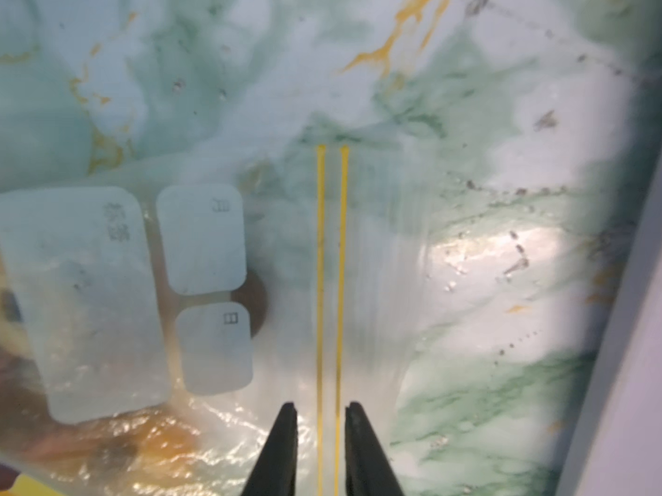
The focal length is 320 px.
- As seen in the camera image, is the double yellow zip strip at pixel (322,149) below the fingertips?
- No.
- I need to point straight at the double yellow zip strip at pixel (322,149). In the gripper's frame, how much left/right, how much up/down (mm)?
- It's 2 millimeters right and 72 millimeters up.
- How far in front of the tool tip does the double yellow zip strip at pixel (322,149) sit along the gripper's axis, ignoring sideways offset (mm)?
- 17 millimeters more.
